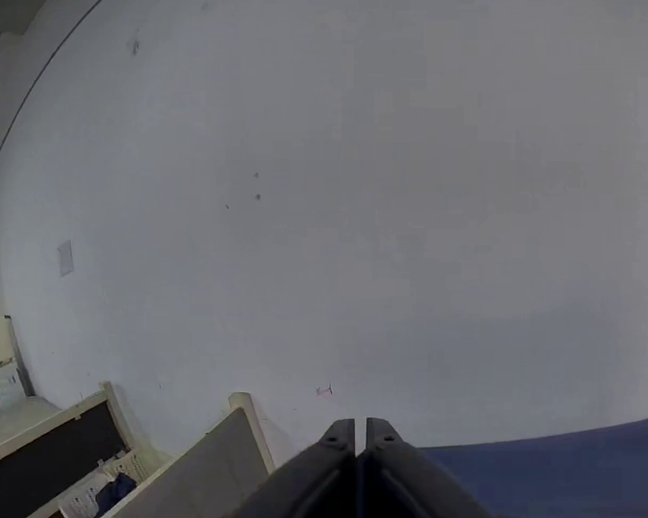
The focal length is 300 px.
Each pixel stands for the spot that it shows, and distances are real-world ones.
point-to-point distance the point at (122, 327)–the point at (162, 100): 34.9 in.
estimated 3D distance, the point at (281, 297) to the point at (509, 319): 22.2 in.
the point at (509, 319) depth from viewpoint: 23.1 in.
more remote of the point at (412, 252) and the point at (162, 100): The point at (162, 100).
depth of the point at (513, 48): 20.5 in.
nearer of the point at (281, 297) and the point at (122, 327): The point at (281, 297).
